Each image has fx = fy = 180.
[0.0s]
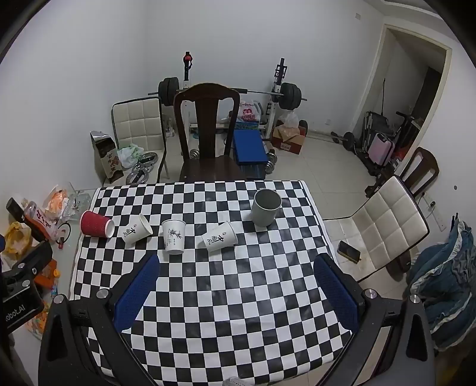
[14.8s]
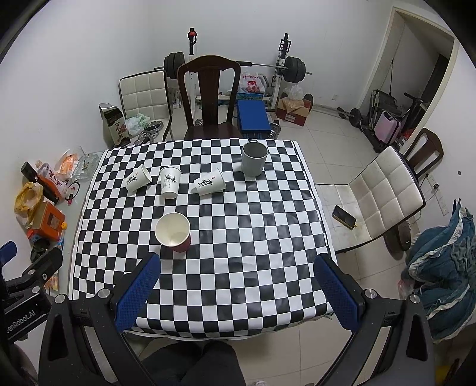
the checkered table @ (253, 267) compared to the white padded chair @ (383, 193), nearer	The checkered table
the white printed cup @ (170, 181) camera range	0.54 m
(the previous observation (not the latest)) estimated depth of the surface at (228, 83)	1.91 m
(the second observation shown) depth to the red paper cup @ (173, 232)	0.44 m
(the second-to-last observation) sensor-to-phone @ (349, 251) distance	0.88 m
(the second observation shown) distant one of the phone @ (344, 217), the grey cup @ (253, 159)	The phone
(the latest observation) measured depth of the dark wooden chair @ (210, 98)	1.13 m
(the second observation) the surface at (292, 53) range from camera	1.70 m
